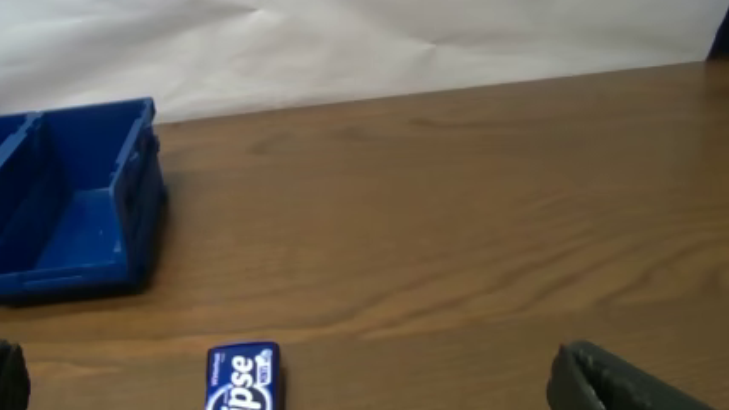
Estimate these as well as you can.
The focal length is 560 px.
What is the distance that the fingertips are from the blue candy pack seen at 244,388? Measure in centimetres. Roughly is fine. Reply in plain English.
19 centimetres away.
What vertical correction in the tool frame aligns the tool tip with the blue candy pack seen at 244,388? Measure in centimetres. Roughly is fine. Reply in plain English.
It's 15 centimetres down in the gripper's frame.
